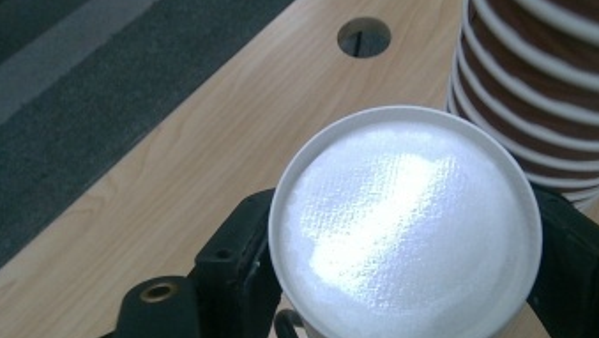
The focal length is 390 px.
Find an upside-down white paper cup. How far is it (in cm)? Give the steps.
Position in the image: (405, 246)
Opposite edges: (305, 321), (505, 148)
Span in the image = sqrt((505 - 305)^2 + (321 - 148)^2) = 264 px
True span ≈ 5.5 cm
Depth = focal length * true span / span in the image = 390 * 5.5 / 264 = 8.1 cm
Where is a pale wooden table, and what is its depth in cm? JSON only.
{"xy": [363, 36], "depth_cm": 35.3}
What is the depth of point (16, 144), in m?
1.030
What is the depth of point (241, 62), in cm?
34.5
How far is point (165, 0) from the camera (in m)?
1.178
